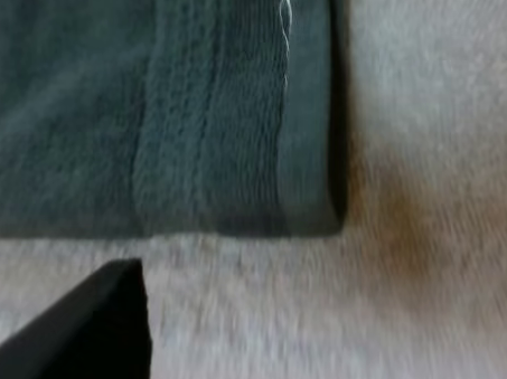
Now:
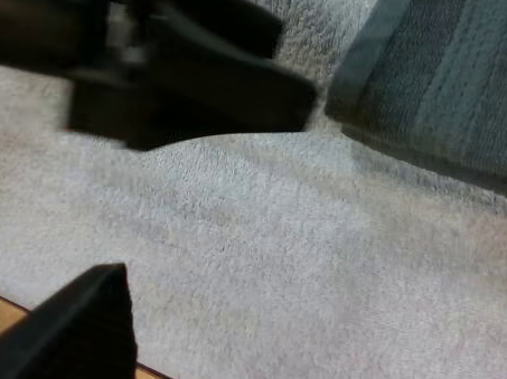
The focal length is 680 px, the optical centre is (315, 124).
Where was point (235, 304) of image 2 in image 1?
out of view
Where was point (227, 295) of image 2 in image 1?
out of view
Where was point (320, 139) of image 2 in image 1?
out of view
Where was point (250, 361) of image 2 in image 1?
out of view
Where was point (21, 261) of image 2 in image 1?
out of view
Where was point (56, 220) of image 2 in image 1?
out of view
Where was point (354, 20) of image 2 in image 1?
out of view
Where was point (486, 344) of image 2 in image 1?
out of view
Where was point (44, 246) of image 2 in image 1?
out of view
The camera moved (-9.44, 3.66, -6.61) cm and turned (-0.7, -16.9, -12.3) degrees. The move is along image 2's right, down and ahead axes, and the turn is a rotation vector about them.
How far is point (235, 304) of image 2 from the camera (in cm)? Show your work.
Match in image 1: out of view, so can't triangulate
Estimated depth: about 40.6 cm
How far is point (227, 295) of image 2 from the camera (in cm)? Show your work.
Match in image 1: out of view, so can't triangulate
Estimated depth: about 40.9 cm
